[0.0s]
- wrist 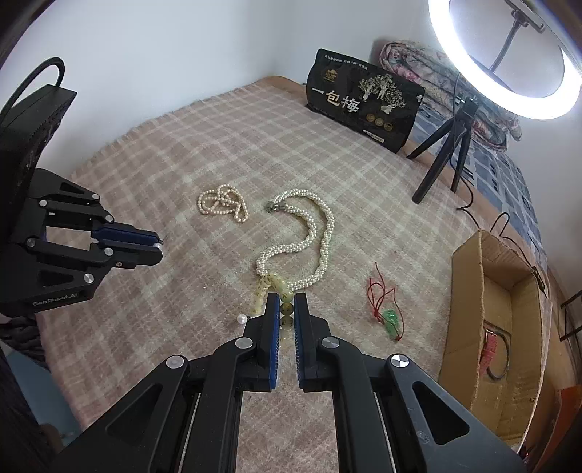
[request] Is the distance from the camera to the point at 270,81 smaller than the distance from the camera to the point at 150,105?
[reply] no
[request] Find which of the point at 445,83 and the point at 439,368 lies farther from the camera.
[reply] the point at 445,83
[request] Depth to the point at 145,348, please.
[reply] 157 millimeters
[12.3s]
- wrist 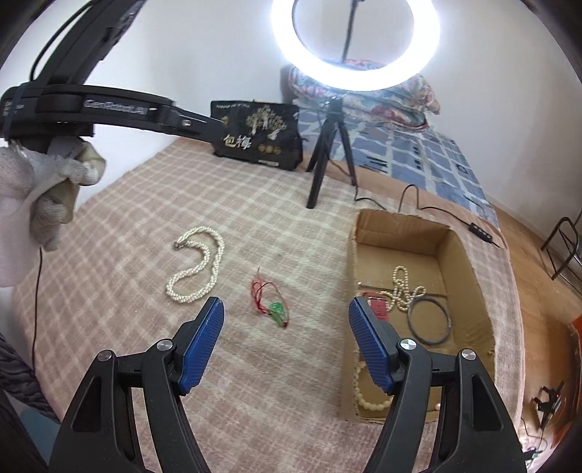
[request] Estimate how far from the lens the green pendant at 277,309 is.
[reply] 248 millimeters
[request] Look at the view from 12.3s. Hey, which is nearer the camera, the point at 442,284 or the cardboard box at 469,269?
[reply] the cardboard box at 469,269
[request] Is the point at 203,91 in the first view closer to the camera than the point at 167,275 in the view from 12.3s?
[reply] no
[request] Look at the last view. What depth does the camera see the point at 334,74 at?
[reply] 270 millimeters
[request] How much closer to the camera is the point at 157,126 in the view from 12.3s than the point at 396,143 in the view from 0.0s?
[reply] 264 millimeters
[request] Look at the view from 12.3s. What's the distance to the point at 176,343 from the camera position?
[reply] 74 millimeters
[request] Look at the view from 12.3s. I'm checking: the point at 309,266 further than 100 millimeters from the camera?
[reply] yes
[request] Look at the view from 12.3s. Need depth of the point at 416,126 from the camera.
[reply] 815 millimeters
